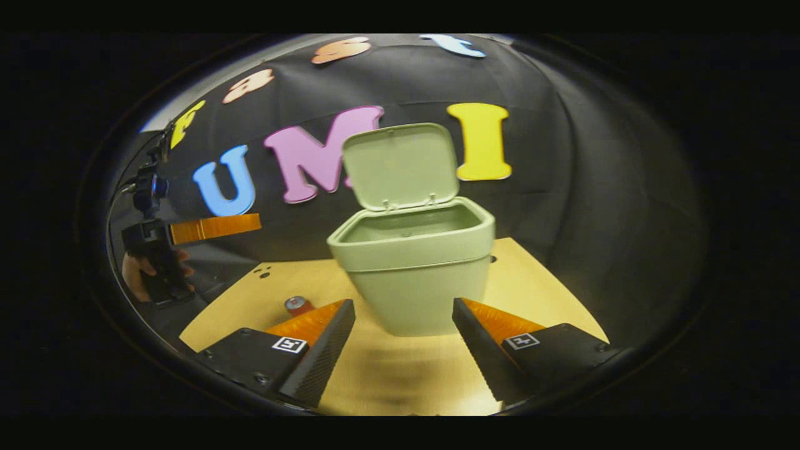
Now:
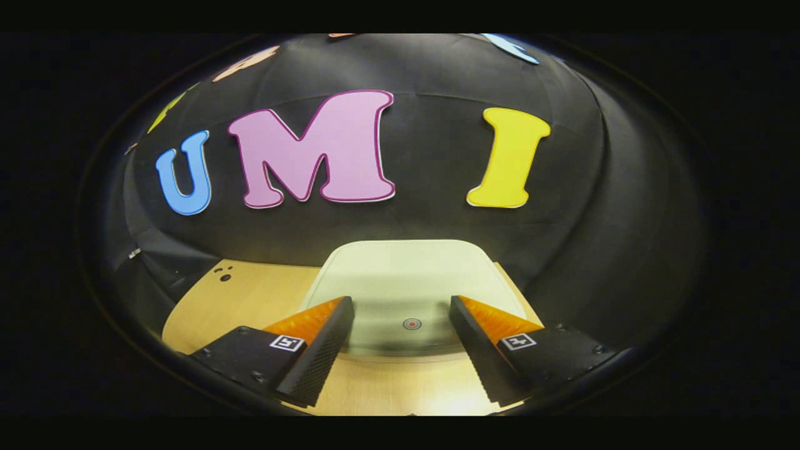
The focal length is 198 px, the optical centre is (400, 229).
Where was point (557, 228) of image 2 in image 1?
[552, 194]
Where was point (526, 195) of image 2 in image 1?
[509, 167]
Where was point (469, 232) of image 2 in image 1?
hidden
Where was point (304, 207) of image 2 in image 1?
[333, 197]
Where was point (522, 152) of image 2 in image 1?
[490, 134]
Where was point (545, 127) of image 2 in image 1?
[502, 111]
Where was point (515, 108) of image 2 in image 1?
[472, 101]
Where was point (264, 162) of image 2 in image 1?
[298, 165]
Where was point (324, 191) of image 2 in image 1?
[347, 182]
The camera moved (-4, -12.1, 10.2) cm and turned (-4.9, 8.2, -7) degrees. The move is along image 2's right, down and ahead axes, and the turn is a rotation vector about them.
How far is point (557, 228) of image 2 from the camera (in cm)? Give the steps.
In image 1: (552, 194)
Lens distortion: too large to triangulate
Depth by eye ≈ 49.2 cm
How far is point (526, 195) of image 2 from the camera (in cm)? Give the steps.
In image 1: (509, 167)
Lens distortion: too large to triangulate
Depth by eye ≈ 41.6 cm
